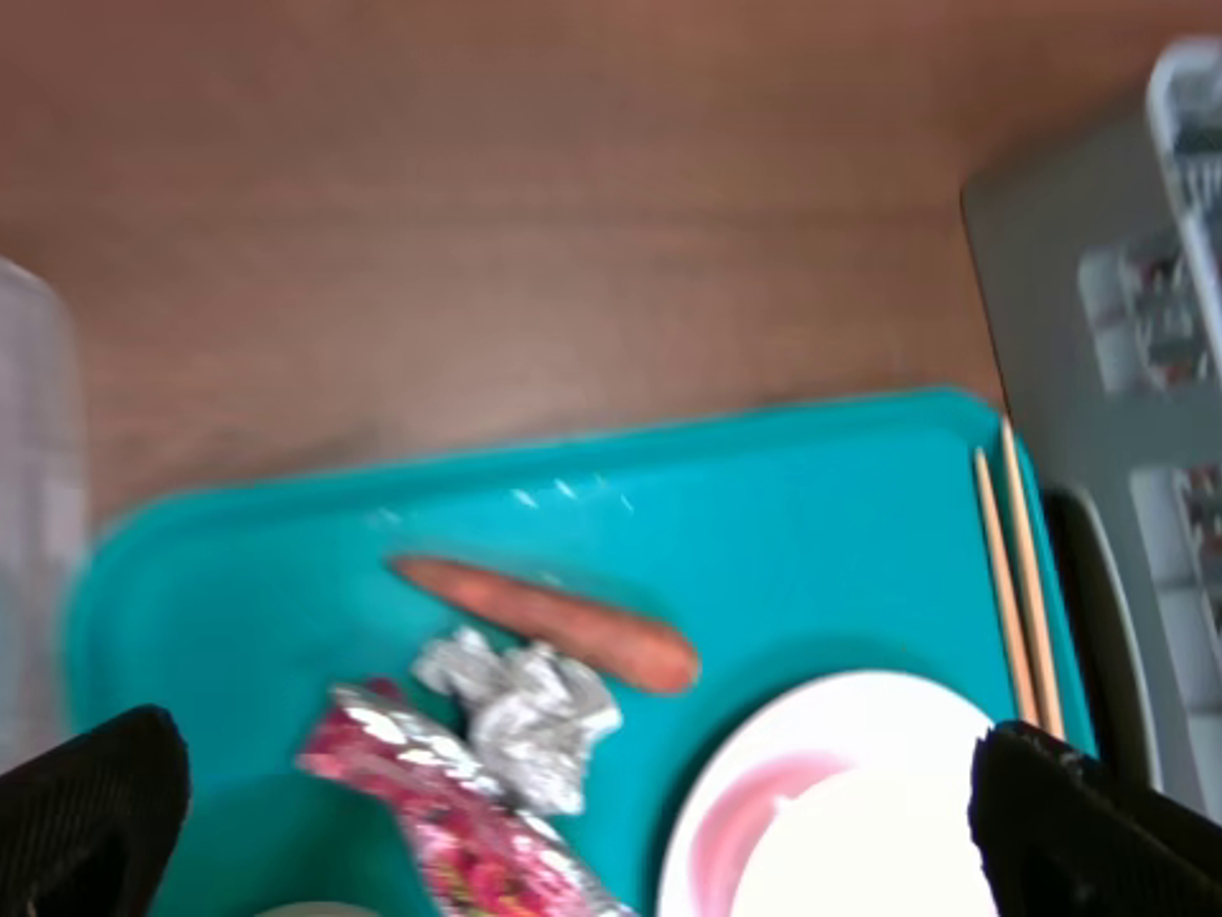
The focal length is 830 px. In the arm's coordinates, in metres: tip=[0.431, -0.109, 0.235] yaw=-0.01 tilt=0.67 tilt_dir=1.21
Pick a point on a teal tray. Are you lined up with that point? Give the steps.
Teal tray: pixel (775, 526)
Where the gripper would land, going straight down: (420, 650)
Offset right in the picture ≈ 0.152 m
Offset up in the picture ≈ 0.053 m
Picture right, in the arm's axes = (cos(yaw), sin(yaw)) = (cos(-0.01), sin(-0.01)) = (1.000, -0.010)
Picture up, in the arm's axes = (-sin(yaw), cos(yaw)) = (0.010, 1.000)
Move = offset right * picture right + offset up * picture up = 0.152 * (1.000, -0.010) + 0.053 * (0.010, 1.000) = (0.153, 0.051) m
Target = tip + move = (0.431, -0.109) + (0.153, 0.051) = (0.584, -0.058) m
Distance to move = sqrt(0.153^2 + 0.051^2) = 0.161 m
Lined up (within 0.02 m)? 0.161 >= 0.02, so no
